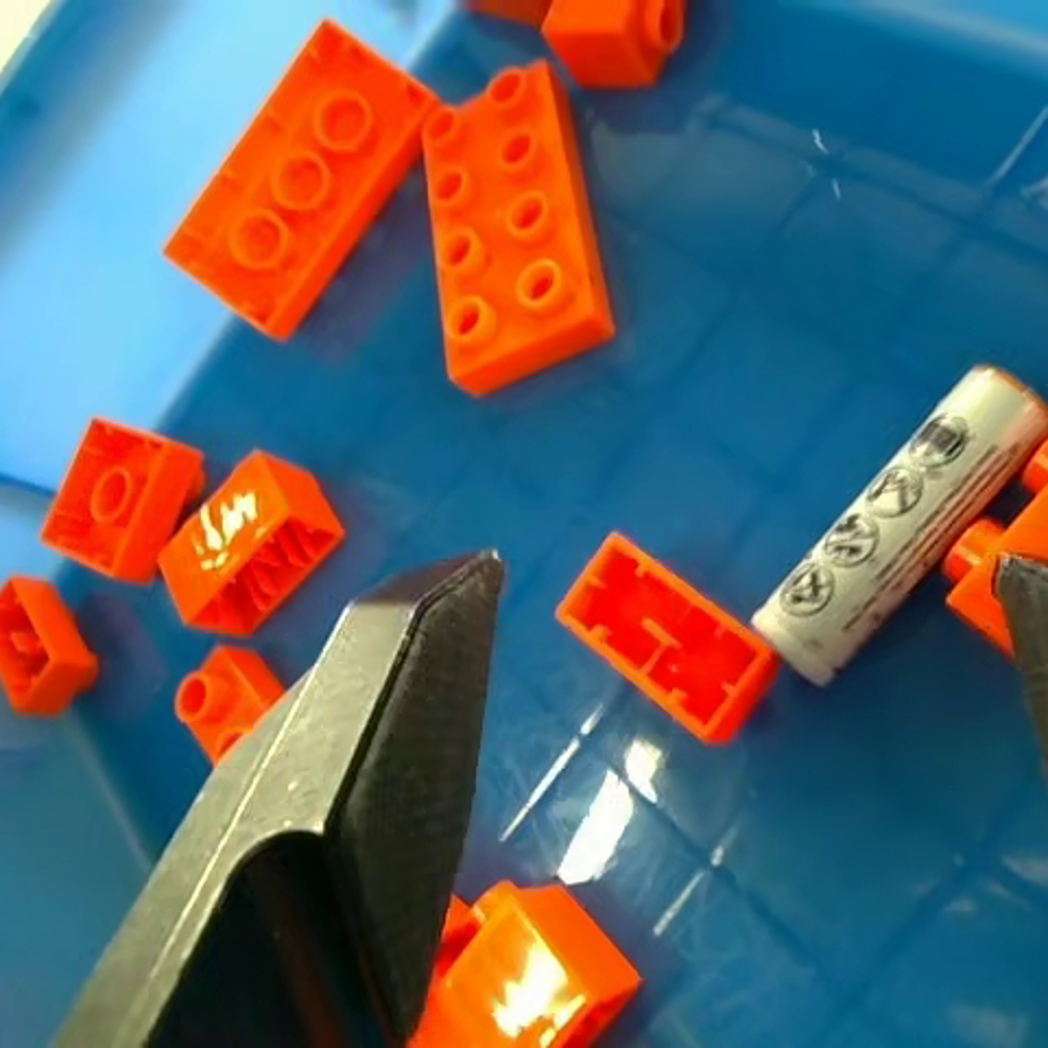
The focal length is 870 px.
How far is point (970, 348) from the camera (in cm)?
13.2
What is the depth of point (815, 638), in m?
0.12
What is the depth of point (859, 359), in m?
0.14
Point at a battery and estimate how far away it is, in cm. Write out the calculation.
Location: (900, 525)
Opposite edges: (782, 658), (1022, 387)
Span in the image = √((1022 − 782)² + (658 − 387)²) = 362 px
True span ≈ 5.0 cm
Depth = focal length × true span ÷ span in the image = 870 × 5.0 ÷ 362 = 12.0 cm
